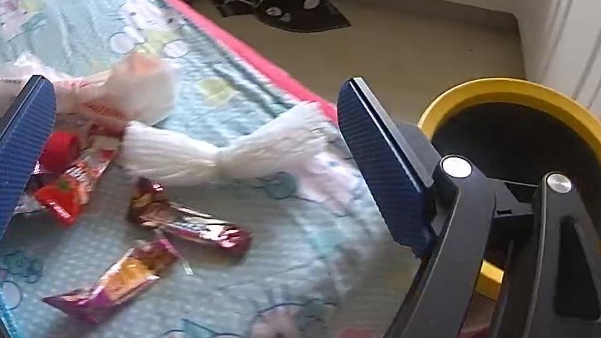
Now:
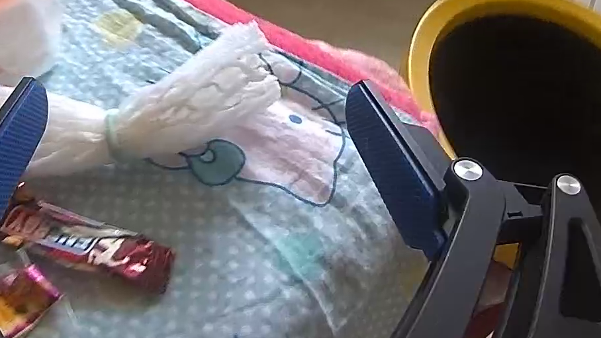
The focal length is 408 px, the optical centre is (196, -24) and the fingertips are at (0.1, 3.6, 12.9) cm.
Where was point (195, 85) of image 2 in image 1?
[277, 138]
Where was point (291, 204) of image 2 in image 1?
[323, 214]
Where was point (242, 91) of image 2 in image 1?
[304, 144]
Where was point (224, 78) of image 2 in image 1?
[295, 135]
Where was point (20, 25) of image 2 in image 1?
[158, 86]
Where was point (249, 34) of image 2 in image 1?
[314, 110]
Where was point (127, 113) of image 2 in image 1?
[232, 151]
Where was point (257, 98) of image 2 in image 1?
[312, 149]
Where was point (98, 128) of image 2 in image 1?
[213, 158]
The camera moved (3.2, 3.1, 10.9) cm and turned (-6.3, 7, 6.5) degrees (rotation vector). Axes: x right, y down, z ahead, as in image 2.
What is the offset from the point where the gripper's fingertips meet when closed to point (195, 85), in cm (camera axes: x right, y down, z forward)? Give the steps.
Same point in image 1: (277, 138)
Lens distortion: too large to triangulate
Depth by eye ≈ 15.4 cm
Right of the camera = (x - centre x) × depth / focal length = (195 - 196) × 15.4 / 408 = 0.0 cm
Down from the camera = (y - centre y) × depth / focal length = (85 - (-24)) × 15.4 / 408 = 4.1 cm
From the fingertips = (right, down, depth) - fingertips = (0.0, 4.1, 15.4) - (0.1, 3.6, 12.9) = (-0.1, 0.5, 2.5) cm
Would closing now pinch that exact spot? no
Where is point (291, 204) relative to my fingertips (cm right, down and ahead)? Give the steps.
Same point in image 1: (323, 214)
Lens distortion: too large to triangulate
Depth by eye ≈ 14.0 cm
Right of the camera ≈ 3.8 cm
Down from the camera ≈ 9.1 cm
From the fingertips = (right, down, depth) - fingertips = (3.8, 9.1, 14.0) - (0.1, 3.6, 12.9) = (3.7, 5.5, 1.1) cm
Would closing now pinch that exact spot? no
